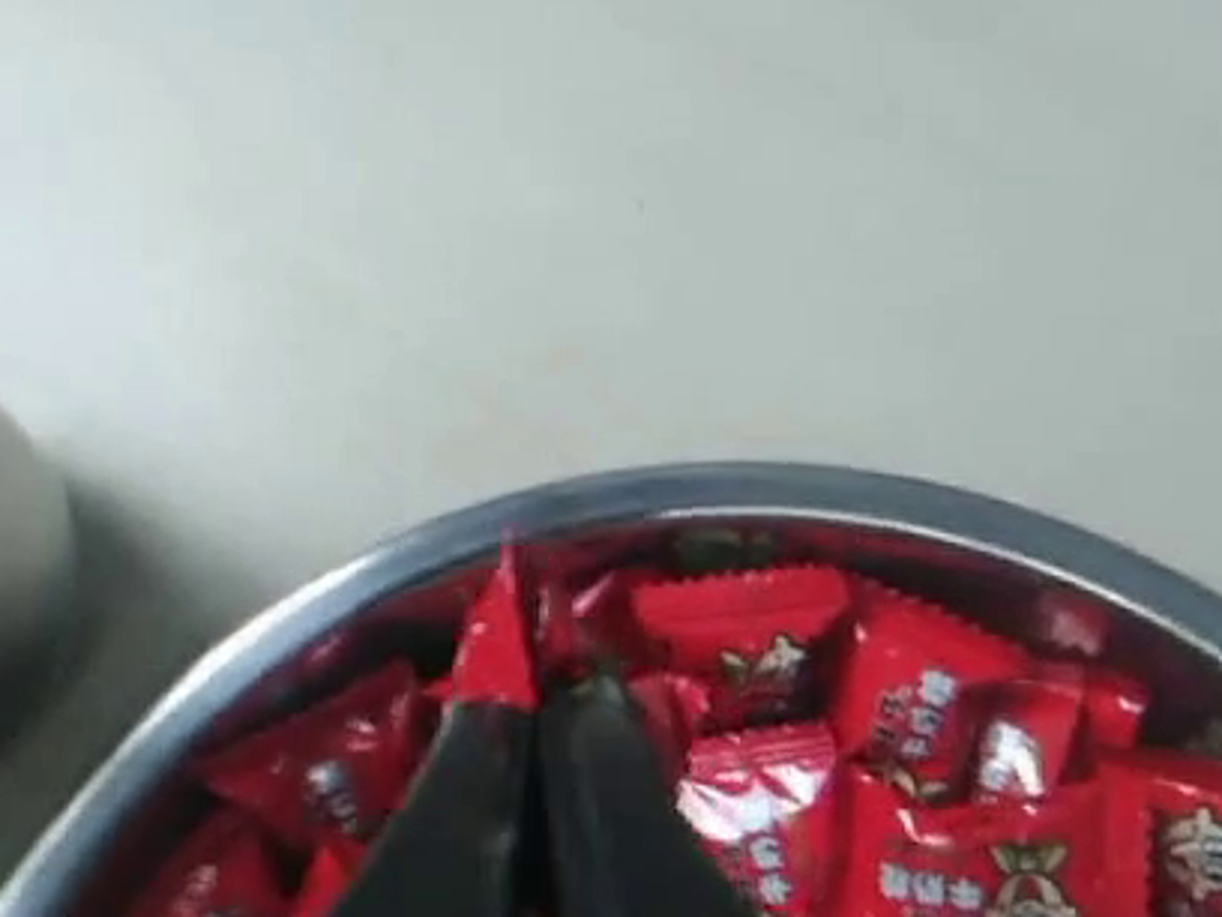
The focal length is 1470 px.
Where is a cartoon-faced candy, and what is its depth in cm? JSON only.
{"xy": [1031, 915], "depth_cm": 19.6}
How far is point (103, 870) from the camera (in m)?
0.197
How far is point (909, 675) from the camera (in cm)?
20.5
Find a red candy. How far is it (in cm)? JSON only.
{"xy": [738, 630], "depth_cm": 20.3}
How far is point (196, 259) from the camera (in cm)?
25.5
